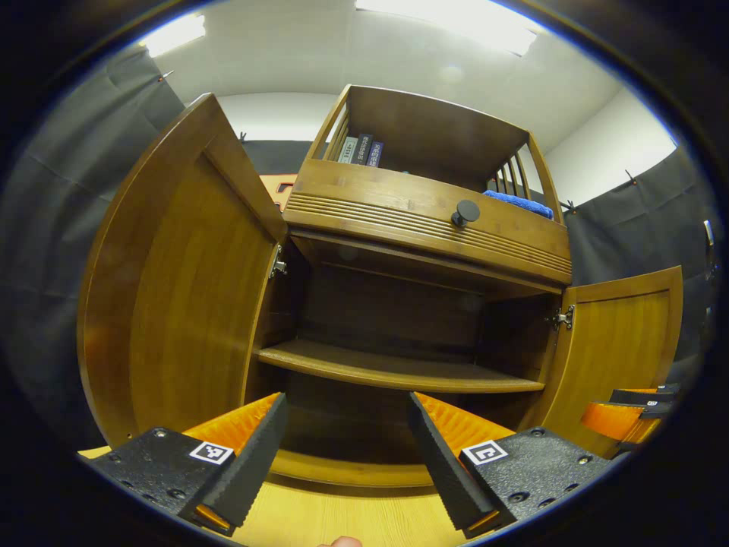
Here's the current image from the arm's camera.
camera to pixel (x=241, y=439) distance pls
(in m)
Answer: 0.07m
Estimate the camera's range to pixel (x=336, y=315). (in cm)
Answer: 31cm
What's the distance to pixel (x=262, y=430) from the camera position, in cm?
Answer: 8cm
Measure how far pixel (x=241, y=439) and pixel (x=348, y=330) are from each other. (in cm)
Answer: 25cm
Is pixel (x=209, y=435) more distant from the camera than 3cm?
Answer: yes
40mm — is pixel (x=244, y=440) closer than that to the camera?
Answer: no
